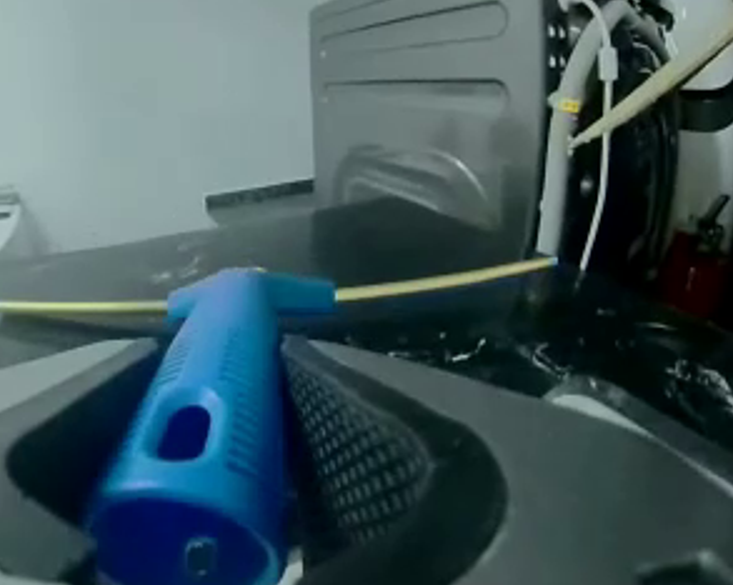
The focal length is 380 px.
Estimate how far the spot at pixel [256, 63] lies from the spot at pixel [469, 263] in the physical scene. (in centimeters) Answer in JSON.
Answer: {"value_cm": 190.8}
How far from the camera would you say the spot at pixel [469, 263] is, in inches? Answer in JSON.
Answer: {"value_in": 12.7}
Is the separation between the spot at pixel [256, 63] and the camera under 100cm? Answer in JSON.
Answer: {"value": false}
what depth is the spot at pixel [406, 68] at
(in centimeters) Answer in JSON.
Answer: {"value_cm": 51.5}
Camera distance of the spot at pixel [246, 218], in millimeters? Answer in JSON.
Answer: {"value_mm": 1881}
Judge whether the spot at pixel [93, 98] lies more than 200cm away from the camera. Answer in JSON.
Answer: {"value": false}
